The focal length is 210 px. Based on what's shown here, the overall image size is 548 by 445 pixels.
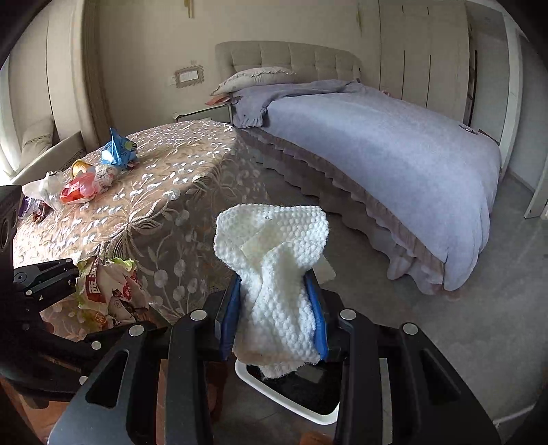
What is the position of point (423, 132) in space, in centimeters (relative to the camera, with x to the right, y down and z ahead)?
(61.7, -38.3, 64.3)

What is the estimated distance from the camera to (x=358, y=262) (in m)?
0.800

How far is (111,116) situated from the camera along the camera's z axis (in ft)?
4.115

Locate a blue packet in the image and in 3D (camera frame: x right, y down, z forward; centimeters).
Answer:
(118, 151), at (-29.9, -14.3, 30.8)

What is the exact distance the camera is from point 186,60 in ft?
4.436

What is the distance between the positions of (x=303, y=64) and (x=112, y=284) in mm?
2487

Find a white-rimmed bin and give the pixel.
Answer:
(308, 411)

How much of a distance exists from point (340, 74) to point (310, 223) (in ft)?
9.126

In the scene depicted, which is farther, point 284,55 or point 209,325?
point 284,55

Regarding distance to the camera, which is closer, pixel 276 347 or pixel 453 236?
pixel 276 347

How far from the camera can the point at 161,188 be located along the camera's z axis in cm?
25.9

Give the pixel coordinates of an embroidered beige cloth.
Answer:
(144, 212)

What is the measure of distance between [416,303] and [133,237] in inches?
33.82

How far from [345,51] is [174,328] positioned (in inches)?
121.41

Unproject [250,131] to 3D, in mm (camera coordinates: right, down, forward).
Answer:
(-162, -671, 1411)

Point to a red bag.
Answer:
[79, 190]

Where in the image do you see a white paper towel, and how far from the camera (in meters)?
(274, 260), 0.101 meters

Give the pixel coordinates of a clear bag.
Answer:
(45, 188)

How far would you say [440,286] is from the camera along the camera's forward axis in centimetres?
49.0

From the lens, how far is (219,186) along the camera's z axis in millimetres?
308

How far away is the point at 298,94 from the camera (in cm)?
126.5

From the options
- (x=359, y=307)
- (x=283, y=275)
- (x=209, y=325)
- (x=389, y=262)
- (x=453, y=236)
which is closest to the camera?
(x=209, y=325)

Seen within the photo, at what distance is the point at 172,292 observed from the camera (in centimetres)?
25.7
